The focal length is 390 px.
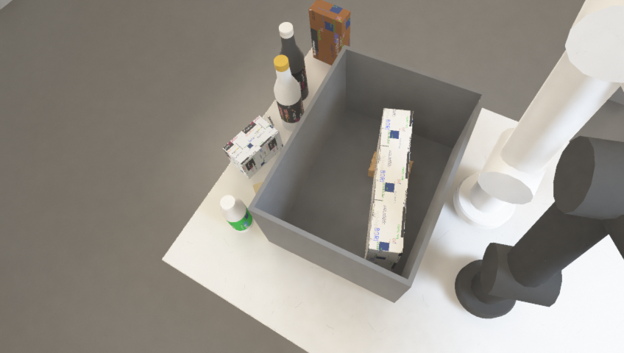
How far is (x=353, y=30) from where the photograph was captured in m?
2.08

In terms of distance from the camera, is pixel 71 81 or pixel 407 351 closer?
pixel 407 351

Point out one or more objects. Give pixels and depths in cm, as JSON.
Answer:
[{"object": "box", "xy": [328, 30], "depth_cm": 95.7}, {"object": "bottle", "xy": [236, 213], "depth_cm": 80.5}]

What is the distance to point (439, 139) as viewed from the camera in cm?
93.3

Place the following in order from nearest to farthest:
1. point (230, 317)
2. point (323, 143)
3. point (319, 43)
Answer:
point (323, 143)
point (319, 43)
point (230, 317)

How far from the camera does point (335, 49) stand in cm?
100.5

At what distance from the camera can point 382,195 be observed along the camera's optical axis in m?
0.70

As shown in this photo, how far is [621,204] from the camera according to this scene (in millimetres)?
390

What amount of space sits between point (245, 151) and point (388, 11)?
1.58 meters

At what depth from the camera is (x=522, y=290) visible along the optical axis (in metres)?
0.60

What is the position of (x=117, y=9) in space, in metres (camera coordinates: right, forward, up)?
(-1.127, 2.272, 0.970)

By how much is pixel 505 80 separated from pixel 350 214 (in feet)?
4.61

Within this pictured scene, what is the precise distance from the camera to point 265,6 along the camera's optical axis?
2192mm

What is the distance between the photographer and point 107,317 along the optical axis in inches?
61.45

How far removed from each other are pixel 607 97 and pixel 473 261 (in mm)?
426

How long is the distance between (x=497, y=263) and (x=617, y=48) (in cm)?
34.6

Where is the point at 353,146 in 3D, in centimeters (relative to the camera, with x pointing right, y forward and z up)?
(10.2, 96.2, 7.3)

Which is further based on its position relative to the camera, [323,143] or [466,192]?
[323,143]
